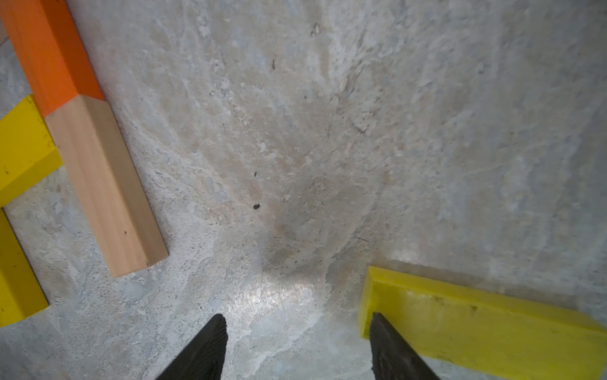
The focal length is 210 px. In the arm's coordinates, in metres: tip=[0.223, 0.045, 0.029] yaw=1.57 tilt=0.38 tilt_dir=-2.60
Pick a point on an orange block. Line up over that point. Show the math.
Orange block: pixel (43, 61)
Spot straight below the gripper: (304, 294)
Offset right in the picture ≈ -0.133 m
Offset up in the picture ≈ 0.115 m
Picture right, in the arm's axes = (cos(yaw), sin(yaw)) = (cos(1.57), sin(1.57)) = (0.001, 1.000)
Picture up, in the arm's axes = (-sin(yaw), cos(yaw)) = (-1.000, 0.001)
Move = offset right × picture right + offset up × picture up = -0.133 × (0.001, 1.000) + 0.115 × (-1.000, 0.001) = (-0.115, -0.133) m
Goal = tip + move = (0.223, 0.045) + (-0.115, -0.133) = (0.108, -0.088) m
Distance to move = √((-0.115)² + (-0.133)²) = 0.176 m
Lined up before the move (within 0.02 m)? 0.176 ≥ 0.02, so no
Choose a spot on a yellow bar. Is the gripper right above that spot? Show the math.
Yellow bar: pixel (506, 337)
Spot straight below the gripper: (304, 294)
Offset right in the picture ≈ 0.088 m
Offset up in the picture ≈ 0.000 m
Picture right, in the arm's axes = (cos(yaw), sin(yaw)) = (cos(1.57), sin(1.57)) = (0.001, 1.000)
Picture up, in the arm's axes = (-sin(yaw), cos(yaw)) = (-1.000, 0.001)
Move = offset right × picture right + offset up × picture up = 0.088 × (0.001, 1.000) + 0.000 × (-1.000, 0.001) = (0.000, 0.088) m
Goal = tip + move = (0.223, 0.045) + (0.000, 0.088) = (0.223, 0.133) m
Distance to move = √(0.000² + 0.088²) = 0.088 m
Lined up (within 0.02 m)? 0.088 ≥ 0.02, so no
